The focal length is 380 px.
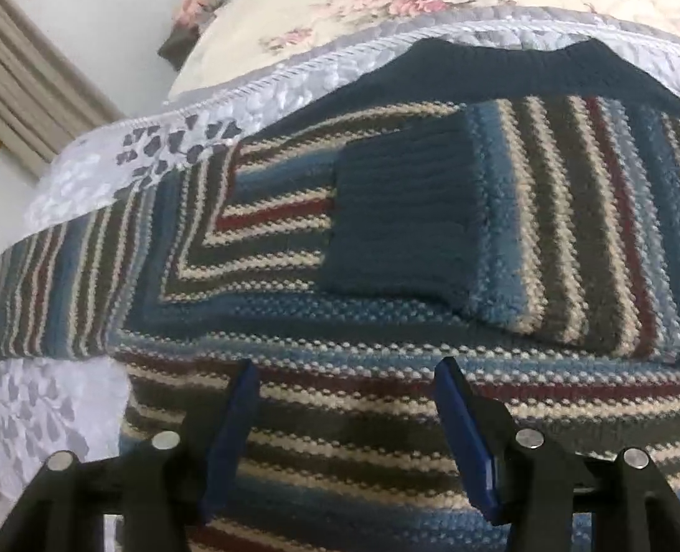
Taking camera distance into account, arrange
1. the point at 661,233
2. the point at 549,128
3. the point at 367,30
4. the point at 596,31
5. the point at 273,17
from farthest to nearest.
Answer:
1. the point at 273,17
2. the point at 367,30
3. the point at 596,31
4. the point at 549,128
5. the point at 661,233

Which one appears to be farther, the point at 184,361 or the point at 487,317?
the point at 184,361

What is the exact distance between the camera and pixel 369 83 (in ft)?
0.803

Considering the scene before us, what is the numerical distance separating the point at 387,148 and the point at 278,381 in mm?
139

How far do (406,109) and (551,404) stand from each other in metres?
0.183

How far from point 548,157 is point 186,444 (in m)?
0.192

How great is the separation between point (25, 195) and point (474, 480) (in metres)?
1.423

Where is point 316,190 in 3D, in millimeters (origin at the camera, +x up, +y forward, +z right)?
(52, 230, -15)

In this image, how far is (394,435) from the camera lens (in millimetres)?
157

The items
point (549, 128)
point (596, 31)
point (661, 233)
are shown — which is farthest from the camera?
point (596, 31)

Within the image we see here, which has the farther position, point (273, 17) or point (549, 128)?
point (273, 17)

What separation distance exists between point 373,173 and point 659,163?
0.552 ft

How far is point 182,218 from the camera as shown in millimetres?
297

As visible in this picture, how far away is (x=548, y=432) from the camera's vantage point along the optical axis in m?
0.137

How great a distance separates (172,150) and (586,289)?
40.9 cm

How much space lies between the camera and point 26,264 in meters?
0.319

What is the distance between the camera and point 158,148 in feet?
1.295

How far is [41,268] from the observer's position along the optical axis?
309 millimetres

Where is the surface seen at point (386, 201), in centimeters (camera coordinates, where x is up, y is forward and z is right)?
(3.8, 19.3, 2.4)

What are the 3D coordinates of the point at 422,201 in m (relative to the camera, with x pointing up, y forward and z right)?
(0.037, 0.183, 0.040)

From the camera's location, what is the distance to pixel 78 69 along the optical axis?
966 millimetres

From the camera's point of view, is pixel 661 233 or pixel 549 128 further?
pixel 549 128

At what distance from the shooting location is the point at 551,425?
0.138 meters
